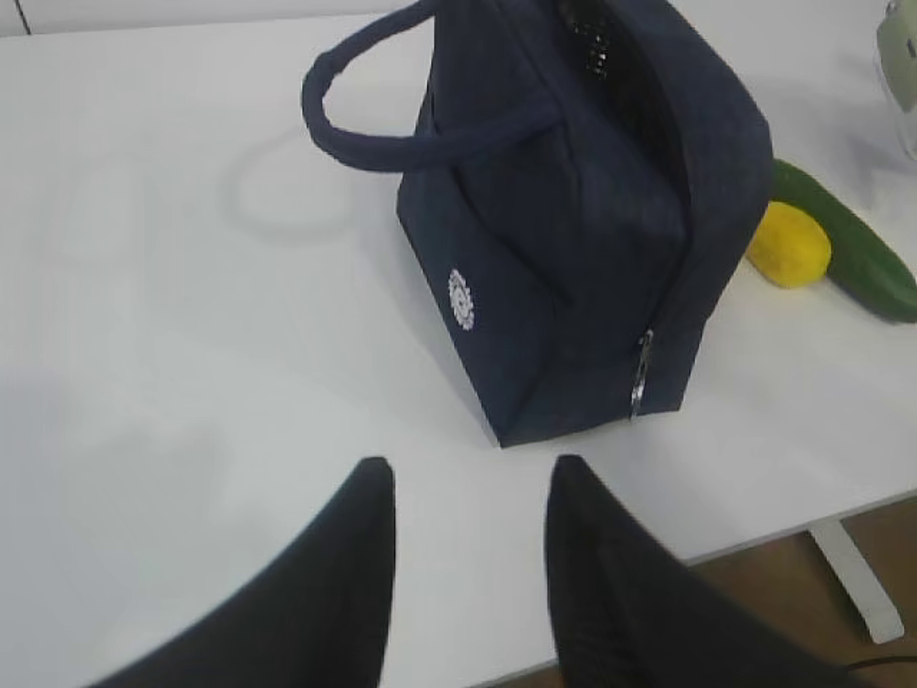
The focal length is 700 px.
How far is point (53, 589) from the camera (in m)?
0.33
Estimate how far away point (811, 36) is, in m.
0.75
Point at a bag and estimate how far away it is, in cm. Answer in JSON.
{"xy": [573, 244], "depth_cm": 29.6}
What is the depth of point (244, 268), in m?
0.47
